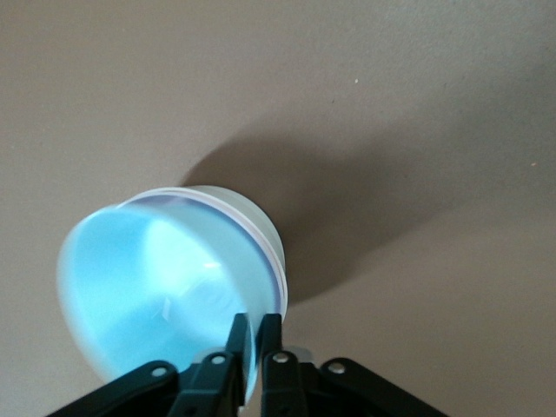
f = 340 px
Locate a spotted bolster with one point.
This photo doesn't show any spotted bolster.
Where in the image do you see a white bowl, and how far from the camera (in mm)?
(265, 234), 182 mm
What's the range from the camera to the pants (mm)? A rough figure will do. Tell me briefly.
I'd need a view that shows the pants, and this one doesn't.
